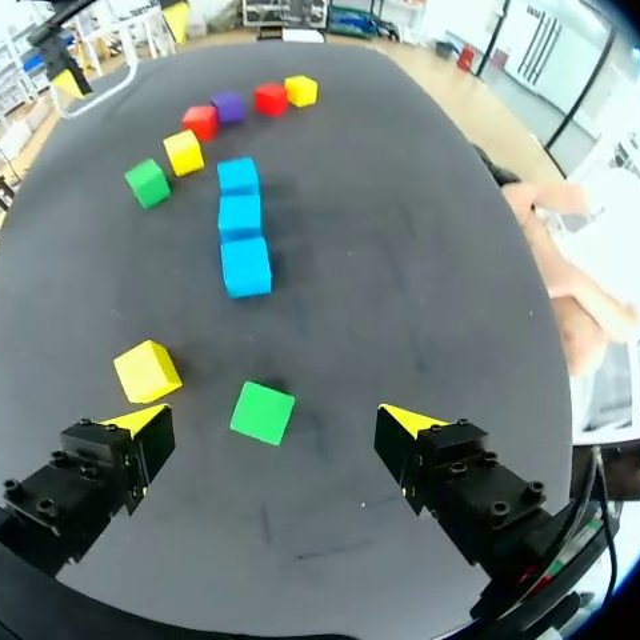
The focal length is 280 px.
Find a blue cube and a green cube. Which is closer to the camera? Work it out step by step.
Blue cube: pixel (247, 276), depth ≈ 17.7 cm
Green cube: pixel (263, 410), depth ≈ 15.0 cm
Depths: 15.0 < 17.7
Closer to the camera: green cube
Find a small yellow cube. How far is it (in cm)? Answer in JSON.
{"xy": [300, 87], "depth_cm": 26.7}
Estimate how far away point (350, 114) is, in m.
0.288
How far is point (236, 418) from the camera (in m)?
0.148
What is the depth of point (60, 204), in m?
0.233
